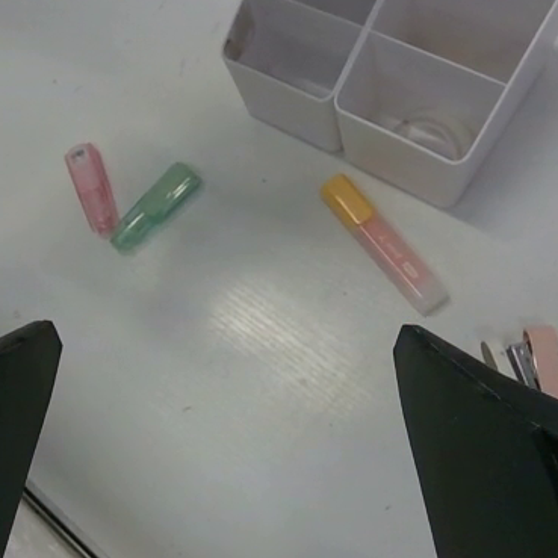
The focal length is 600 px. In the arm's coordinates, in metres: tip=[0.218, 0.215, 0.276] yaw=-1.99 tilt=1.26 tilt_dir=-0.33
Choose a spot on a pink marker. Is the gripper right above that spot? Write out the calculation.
Pink marker: pixel (86, 168)
Going straight down, the gripper lands at: (341, 438)
Error right in the image ~ -0.195 m
Error up in the image ~ 0.213 m
Image right, in the arm's axes = (cos(yaw), sin(yaw)) = (cos(-1.99), sin(-1.99)) = (-0.407, -0.913)
Image up, in the arm's axes = (-sin(yaw), cos(yaw)) = (0.913, -0.407)
Move = error right * image right + error up * image up = -0.195 * (-0.407, -0.913) + 0.213 * (0.913, -0.407) = (0.274, 0.091) m
Goal = tip + move = (0.218, 0.215) + (0.274, 0.091) = (0.492, 0.306) m
Length of the move = sqrt(0.274**2 + 0.091**2) = 0.289 m
Lined up (within 0.02 m)? 0.289 >= 0.02, so no
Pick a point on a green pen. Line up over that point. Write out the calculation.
Green pen: pixel (180, 183)
Going straight down, the gripper lands at: (341, 438)
Error right in the image ~ -0.112 m
Error up in the image ~ 0.190 m
Image right, in the arm's axes = (cos(yaw), sin(yaw)) = (cos(-1.99), sin(-1.99)) = (-0.407, -0.913)
Image up, in the arm's axes = (-sin(yaw), cos(yaw)) = (0.913, -0.407)
Move = error right * image right + error up * image up = -0.112 * (-0.407, -0.913) + 0.190 * (0.913, -0.407) = (0.219, 0.025) m
Goal = tip + move = (0.218, 0.215) + (0.219, 0.025) = (0.437, 0.240) m
Length of the move = sqrt(0.219**2 + 0.025**2) = 0.220 m
Lined up to begin with (within 0.02 m)? 0.220 >= 0.02, so no
